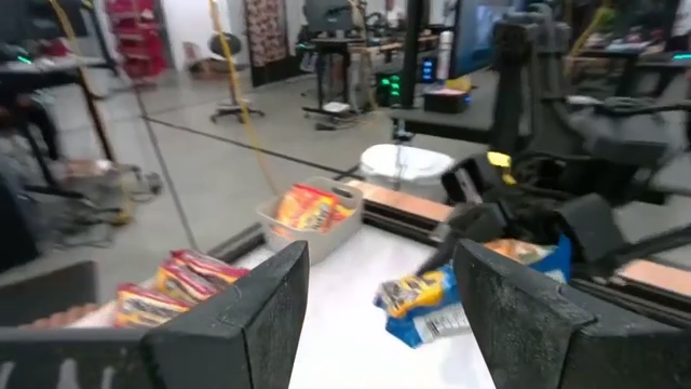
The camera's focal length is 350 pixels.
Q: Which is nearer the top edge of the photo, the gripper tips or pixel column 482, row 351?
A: the gripper tips
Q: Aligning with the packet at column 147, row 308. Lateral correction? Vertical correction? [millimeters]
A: 259mm to the left, 219mm down
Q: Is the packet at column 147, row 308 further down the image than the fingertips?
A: yes
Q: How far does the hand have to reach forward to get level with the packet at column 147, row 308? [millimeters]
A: 259mm
